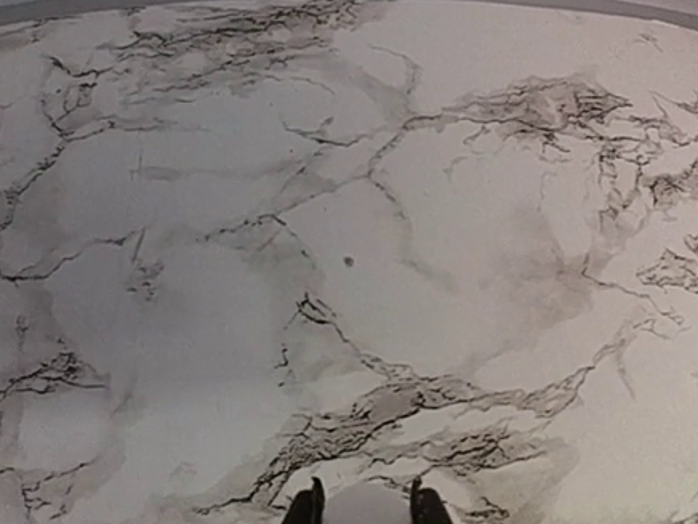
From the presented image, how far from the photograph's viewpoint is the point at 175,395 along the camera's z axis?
6.81 inches

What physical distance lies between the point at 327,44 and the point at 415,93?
46 millimetres

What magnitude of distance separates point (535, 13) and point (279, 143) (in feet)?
0.546

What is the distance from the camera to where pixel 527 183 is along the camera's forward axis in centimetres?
22.5

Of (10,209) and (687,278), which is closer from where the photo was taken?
(10,209)

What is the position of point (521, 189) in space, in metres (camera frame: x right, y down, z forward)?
(0.074, -0.031, 0.223)

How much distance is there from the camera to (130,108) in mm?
202

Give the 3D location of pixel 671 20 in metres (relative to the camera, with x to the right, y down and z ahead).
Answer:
(0.218, -0.161, 0.295)

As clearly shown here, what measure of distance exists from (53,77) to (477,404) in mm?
218

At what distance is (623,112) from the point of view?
0.252 meters

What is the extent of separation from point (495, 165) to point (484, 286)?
2.17 inches

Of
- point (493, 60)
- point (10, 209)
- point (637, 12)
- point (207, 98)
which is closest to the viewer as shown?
point (10, 209)

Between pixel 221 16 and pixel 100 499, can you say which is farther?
pixel 221 16

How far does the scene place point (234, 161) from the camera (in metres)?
0.203

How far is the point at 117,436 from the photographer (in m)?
0.165

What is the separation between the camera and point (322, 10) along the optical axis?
235mm

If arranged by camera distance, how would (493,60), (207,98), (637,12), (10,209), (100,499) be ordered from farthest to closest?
1. (637,12)
2. (493,60)
3. (207,98)
4. (10,209)
5. (100,499)

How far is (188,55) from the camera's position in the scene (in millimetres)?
215

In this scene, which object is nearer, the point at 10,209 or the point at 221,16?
the point at 10,209

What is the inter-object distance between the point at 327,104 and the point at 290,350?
0.102 meters

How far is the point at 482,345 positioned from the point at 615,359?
63 mm

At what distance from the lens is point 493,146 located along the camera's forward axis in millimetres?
228

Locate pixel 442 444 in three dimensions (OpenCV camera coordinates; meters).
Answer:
(0.033, 0.065, 0.184)
